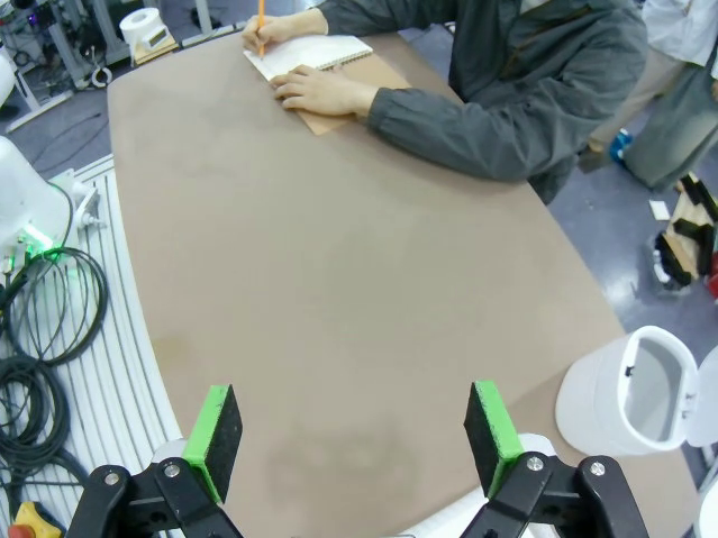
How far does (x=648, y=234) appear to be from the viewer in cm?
169.1

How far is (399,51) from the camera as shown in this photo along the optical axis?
0.729 metres

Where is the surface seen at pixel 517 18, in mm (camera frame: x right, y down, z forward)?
(268, -427, 564)

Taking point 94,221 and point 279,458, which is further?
point 94,221

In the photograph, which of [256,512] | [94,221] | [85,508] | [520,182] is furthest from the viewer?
[94,221]

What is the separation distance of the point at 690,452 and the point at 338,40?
6.910 feet

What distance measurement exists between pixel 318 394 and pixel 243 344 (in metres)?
0.109

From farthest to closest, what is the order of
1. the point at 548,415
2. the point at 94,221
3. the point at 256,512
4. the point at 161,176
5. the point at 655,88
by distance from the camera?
1. the point at 655,88
2. the point at 94,221
3. the point at 161,176
4. the point at 548,415
5. the point at 256,512

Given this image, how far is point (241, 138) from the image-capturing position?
0.604 meters

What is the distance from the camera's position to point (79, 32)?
5.362ft

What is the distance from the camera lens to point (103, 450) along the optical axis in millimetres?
511

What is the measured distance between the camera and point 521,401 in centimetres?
46.0

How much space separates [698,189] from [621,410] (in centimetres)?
232.9

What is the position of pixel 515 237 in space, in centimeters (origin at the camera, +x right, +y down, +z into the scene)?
(22.5, -4.6, 55.9)

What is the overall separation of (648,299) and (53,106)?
3.393m

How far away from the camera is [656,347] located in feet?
1.252

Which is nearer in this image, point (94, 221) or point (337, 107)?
point (337, 107)

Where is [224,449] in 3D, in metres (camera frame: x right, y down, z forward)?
(-0.042, 0.056, 0.114)

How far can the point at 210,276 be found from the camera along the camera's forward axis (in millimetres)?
504

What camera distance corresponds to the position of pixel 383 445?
432mm

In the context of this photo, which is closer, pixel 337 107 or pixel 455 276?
pixel 455 276

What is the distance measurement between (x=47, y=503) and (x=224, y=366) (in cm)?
46.0

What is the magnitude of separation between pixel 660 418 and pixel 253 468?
19.33 inches
